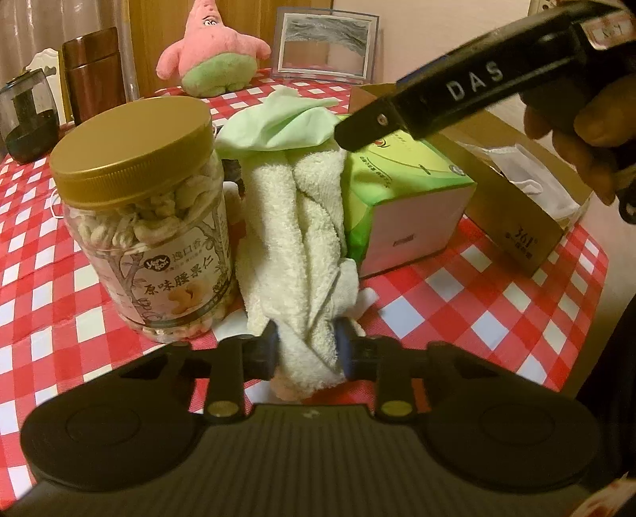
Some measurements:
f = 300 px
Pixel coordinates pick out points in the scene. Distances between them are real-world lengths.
**Tell me the distance between the spot at 99,362 and the spot at 468,336.**
27.2 cm

**Between the spot at 96,372 and the spot at 541,127, which is nearer the lens?**
the spot at 541,127

**Where along the depth axis is the spot at 468,336, counting from the camera?**
19.4 cm

